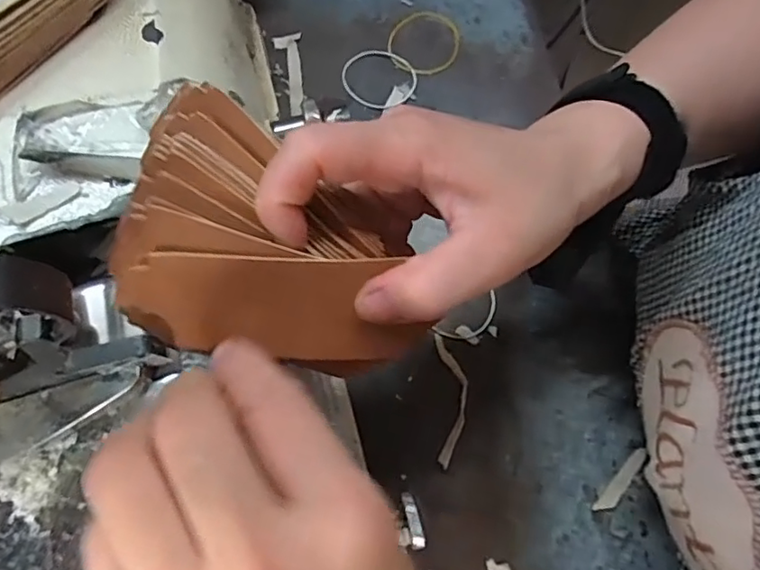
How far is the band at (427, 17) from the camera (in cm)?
44.0
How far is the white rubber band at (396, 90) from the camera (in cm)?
43.0
